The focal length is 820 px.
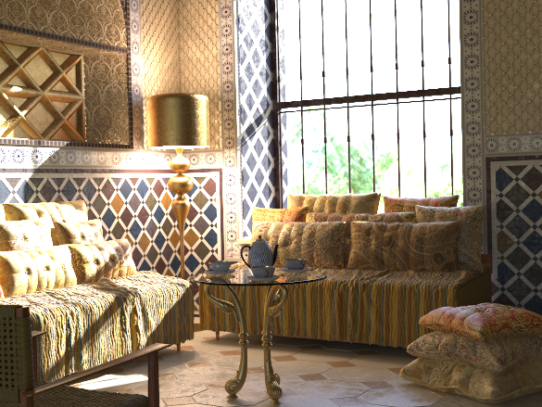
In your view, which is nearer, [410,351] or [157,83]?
[410,351]

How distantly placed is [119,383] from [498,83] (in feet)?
16.3

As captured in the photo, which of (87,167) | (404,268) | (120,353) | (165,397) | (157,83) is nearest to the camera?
(165,397)

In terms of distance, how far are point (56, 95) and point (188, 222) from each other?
261 cm

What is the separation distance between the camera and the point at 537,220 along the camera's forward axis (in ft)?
28.5

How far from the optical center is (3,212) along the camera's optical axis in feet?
25.3

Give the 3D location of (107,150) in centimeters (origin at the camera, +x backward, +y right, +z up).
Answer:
(-942, -190, 61)

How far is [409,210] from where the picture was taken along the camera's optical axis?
9.09 meters

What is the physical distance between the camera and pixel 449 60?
1006 centimetres

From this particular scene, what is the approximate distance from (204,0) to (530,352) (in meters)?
6.14

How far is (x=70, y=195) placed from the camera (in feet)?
29.1

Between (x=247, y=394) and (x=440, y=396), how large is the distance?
1.53m

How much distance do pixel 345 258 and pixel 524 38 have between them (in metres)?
2.94

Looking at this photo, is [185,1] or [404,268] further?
[185,1]

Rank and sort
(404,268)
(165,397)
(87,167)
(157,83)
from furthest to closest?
(157,83), (87,167), (404,268), (165,397)

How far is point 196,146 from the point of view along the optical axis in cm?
1016

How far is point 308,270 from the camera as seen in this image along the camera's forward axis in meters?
6.75

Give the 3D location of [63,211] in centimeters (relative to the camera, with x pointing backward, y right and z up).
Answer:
(-838, -215, -9)

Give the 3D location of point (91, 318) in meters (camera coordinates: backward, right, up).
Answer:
(-7.14, -1.58, -1.01)

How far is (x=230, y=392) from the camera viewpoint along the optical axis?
6.57 metres

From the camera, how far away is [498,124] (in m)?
8.83

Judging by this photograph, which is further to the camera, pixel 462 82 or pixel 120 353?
pixel 462 82

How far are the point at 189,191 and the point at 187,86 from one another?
164 cm
